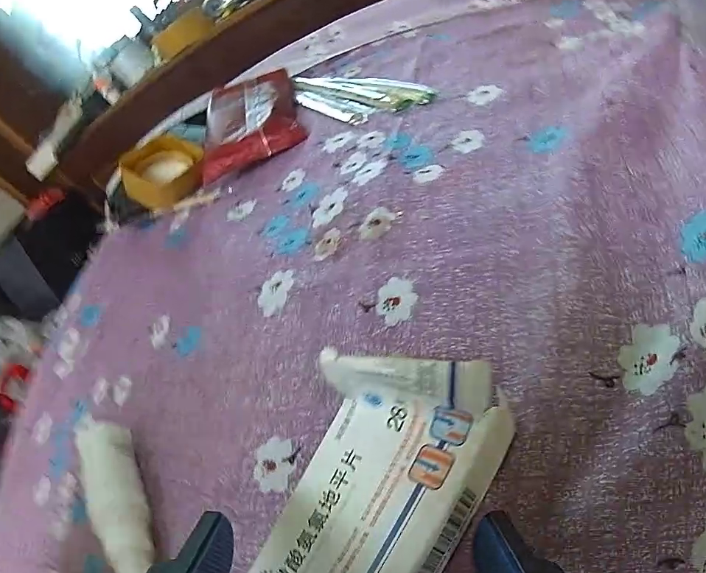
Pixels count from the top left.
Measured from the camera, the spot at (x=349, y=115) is 320 millimeters away.
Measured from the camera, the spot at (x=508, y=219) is 183 millimeters away.
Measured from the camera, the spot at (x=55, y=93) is 1026 millimeters away.
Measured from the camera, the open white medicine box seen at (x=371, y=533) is 112 millimeters away.
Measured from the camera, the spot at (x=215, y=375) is 211 millimeters away.
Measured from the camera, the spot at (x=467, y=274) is 174 millimeters away.
